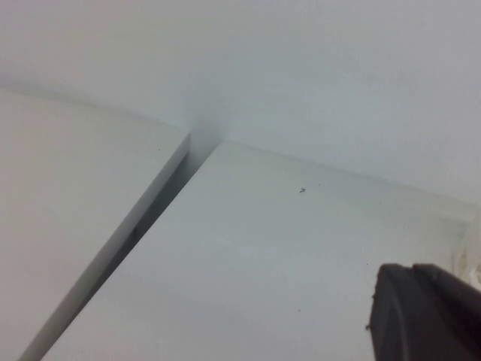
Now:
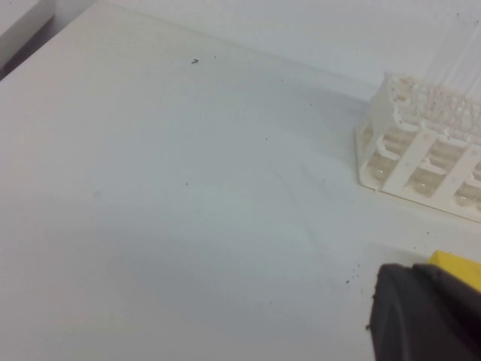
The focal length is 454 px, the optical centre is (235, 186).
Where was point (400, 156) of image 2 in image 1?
out of view
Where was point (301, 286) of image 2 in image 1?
out of view
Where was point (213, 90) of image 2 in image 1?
[319, 218]
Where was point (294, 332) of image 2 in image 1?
out of view
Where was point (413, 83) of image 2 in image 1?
out of view
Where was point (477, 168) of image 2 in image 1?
out of view
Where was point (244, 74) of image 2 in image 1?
[347, 200]
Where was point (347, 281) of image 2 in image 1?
out of view
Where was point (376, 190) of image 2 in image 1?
hidden
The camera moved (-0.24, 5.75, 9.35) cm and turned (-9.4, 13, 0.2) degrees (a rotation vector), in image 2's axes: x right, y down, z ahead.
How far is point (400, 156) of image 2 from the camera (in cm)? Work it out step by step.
Same point in image 1: out of view, so can't triangulate
Estimated depth ≈ 45.8 cm
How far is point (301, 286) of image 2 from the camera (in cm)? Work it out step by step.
Same point in image 1: out of view, so can't triangulate
Estimated depth ≈ 35.6 cm
